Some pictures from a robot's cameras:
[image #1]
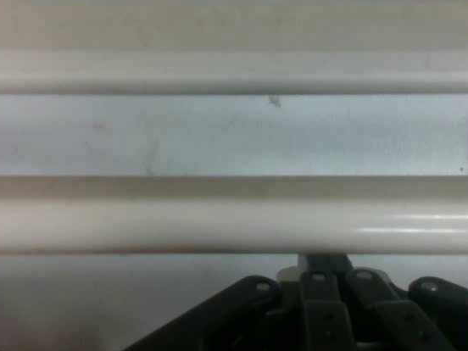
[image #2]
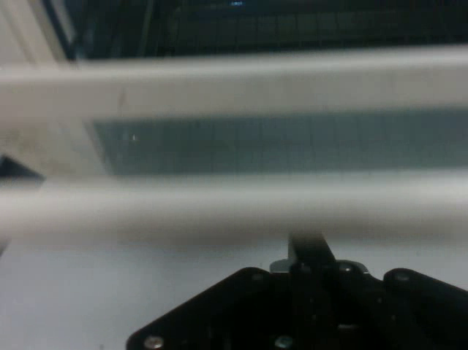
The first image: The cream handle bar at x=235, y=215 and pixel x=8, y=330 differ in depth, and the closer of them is the cream handle bar at x=235, y=215.
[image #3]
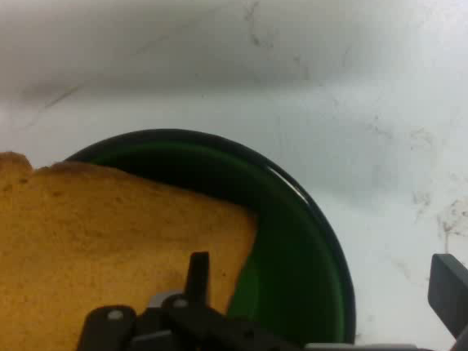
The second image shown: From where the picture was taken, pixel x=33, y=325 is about 38.7 centimeters away.
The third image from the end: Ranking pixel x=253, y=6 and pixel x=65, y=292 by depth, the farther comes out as pixel x=65, y=292.
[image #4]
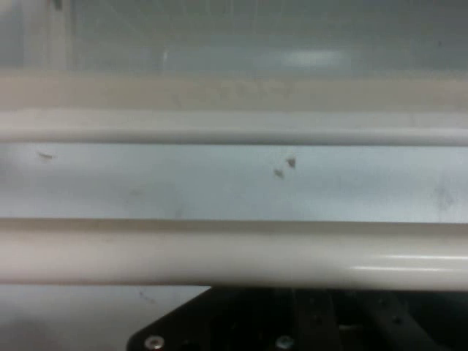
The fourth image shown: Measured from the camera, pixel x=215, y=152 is 30.3 centimeters away.
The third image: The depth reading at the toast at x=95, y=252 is 20.9 centimeters.
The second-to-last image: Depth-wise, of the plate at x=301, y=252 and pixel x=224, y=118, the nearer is the plate at x=301, y=252.
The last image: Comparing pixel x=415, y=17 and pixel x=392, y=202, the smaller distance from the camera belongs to pixel x=392, y=202.
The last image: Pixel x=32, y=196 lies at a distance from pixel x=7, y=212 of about 1.8 centimeters.
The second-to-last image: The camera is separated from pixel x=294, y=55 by 26.4 centimeters.
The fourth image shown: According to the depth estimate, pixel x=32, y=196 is 29.1 centimeters from the camera.
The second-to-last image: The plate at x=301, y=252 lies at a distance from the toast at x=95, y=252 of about 9.0 centimeters.
